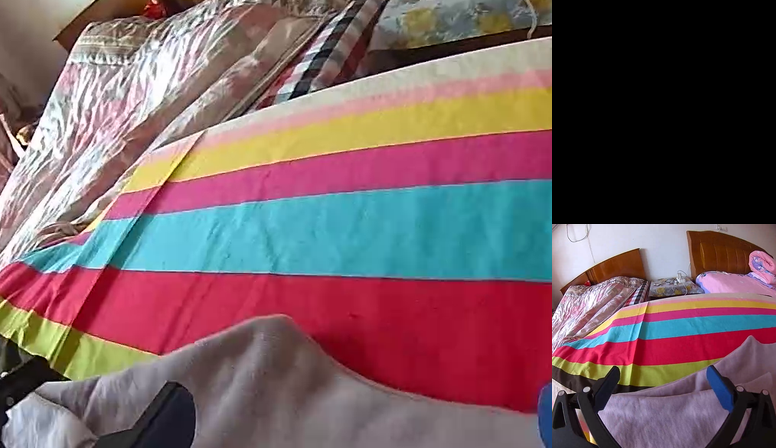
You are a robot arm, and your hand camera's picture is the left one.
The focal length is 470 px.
- For the log: distance between the point at (280, 336) and the point at (33, 421)? In centimetres, please. Answer in a sentence.
- The direct distance between the point at (280, 336) and the point at (33, 421) works out to 22.4 cm.
- How far away does the point at (53, 254) sit from the point where this was shot? In centimetres, please. Answer in a sentence.
- From where the picture was taken, the point at (53, 254) is about 63.7 cm away.
- Which lies at a shorter distance from the camera: the point at (259, 280) or the point at (280, 336)? Answer in a sentence.
- Out of the point at (259, 280) and the point at (280, 336), closest to the camera is the point at (280, 336).
- How much is the distance from the point at (53, 254) to the point at (303, 310)? In centimetres, please. Answer in a sentence.
- As the crow flies, the point at (53, 254) to the point at (303, 310) is 51.1 cm.
- Tell me the distance between the camera and the point at (33, 421). In centimetres, please. Answer in a sentence.
- In this image, the depth of the point at (33, 421) is roughly 30.1 cm.
- closest to cam between the point at (36, 321) and the point at (303, 310)? Answer in a sentence.
- Out of the point at (36, 321) and the point at (303, 310), closest to the camera is the point at (303, 310).
